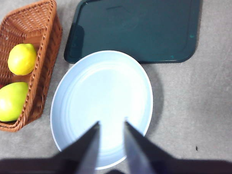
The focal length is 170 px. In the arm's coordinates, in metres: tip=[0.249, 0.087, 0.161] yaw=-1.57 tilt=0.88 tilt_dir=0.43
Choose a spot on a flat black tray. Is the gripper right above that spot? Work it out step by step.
Flat black tray: pixel (140, 26)
Spot straight below the gripper: (160, 150)
Gap right in the image ≈ -0.010 m
Gap up in the image ≈ 0.215 m
Image right, in the arm's axes = (cos(yaw), sin(yaw)) = (cos(-1.57), sin(-1.57)) = (0.001, -1.000)
Image up, in the arm's axes = (-sin(yaw), cos(yaw)) = (1.000, 0.001)
Move = gap right * image right + gap up * image up = -0.010 * (0.001, -1.000) + 0.215 * (1.000, 0.001) = (0.215, 0.010) m
New position = tip + move = (0.249, 0.087) + (0.215, 0.010) = (0.464, 0.097) m
Length of the move = sqrt(0.215^2 + 0.010^2) = 0.215 m
Lined up (within 0.02 m)? 0.215 >= 0.02, so no
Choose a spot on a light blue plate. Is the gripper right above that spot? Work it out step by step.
Light blue plate: pixel (101, 99)
Spot straight below the gripper: (160, 150)
Gap right in the image ≈ -0.095 m
Gap up in the image ≈ 0.090 m
Image right, in the arm's axes = (cos(yaw), sin(yaw)) = (cos(-1.57), sin(-1.57)) = (0.001, -1.000)
Image up, in the arm's axes = (-sin(yaw), cos(yaw)) = (1.000, 0.001)
Move = gap right * image right + gap up * image up = -0.095 * (0.001, -1.000) + 0.090 * (1.000, 0.001) = (0.090, 0.095) m
New position = tip + move = (0.249, 0.087) + (0.090, 0.095) = (0.339, 0.182) m
Length of the move = sqrt(0.090^2 + 0.095^2) = 0.131 m
Lined up (within 0.02 m)? 0.131 >= 0.02, so no
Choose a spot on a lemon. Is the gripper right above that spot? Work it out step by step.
Lemon: pixel (22, 58)
Spot straight below the gripper: (160, 150)
Gap right in the image ≈ -0.258 m
Gap up in the image ≈ 0.188 m
Image right, in the arm's axes = (cos(yaw), sin(yaw)) = (cos(-1.57), sin(-1.57)) = (0.001, -1.000)
Image up, in the arm's axes = (-sin(yaw), cos(yaw)) = (1.000, 0.001)
Move = gap right * image right + gap up * image up = -0.258 * (0.001, -1.000) + 0.188 * (1.000, 0.001) = (0.188, 0.258) m
New position = tip + move = (0.249, 0.087) + (0.188, 0.258) = (0.437, 0.345) m
Length of the move = sqrt(0.188^2 + 0.258^2) = 0.319 m
Lined up (within 0.02 m)? 0.319 >= 0.02, so no
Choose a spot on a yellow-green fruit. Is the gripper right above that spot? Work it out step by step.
Yellow-green fruit: pixel (8, 101)
Spot straight below the gripper: (160, 150)
Gap right in the image ≈ -0.254 m
Gap up in the image ≈ 0.088 m
Image right, in the arm's axes = (cos(yaw), sin(yaw)) = (cos(-1.57), sin(-1.57)) = (0.001, -1.000)
Image up, in the arm's axes = (-sin(yaw), cos(yaw)) = (1.000, 0.001)
Move = gap right * image right + gap up * image up = -0.254 * (0.001, -1.000) + 0.088 * (1.000, 0.001) = (0.088, 0.254) m
New position = tip + move = (0.249, 0.087) + (0.088, 0.254) = (0.337, 0.341) m
Length of the move = sqrt(0.088^2 + 0.254^2) = 0.269 m
Lined up (within 0.02 m)? 0.269 >= 0.02, so no
